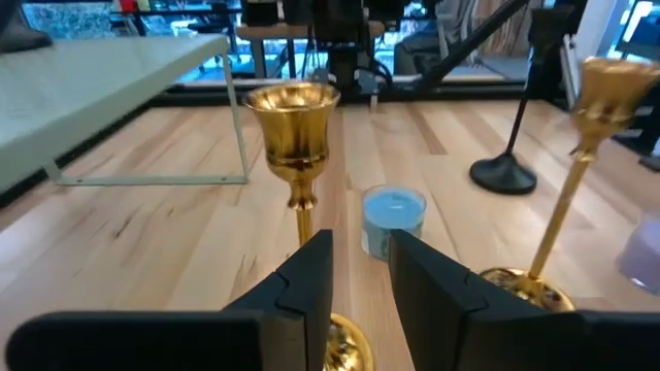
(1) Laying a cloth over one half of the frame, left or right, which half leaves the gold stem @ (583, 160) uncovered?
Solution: left
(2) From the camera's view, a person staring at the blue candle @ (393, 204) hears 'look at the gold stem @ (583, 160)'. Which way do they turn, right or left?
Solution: right
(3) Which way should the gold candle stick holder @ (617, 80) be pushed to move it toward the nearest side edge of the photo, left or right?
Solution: right
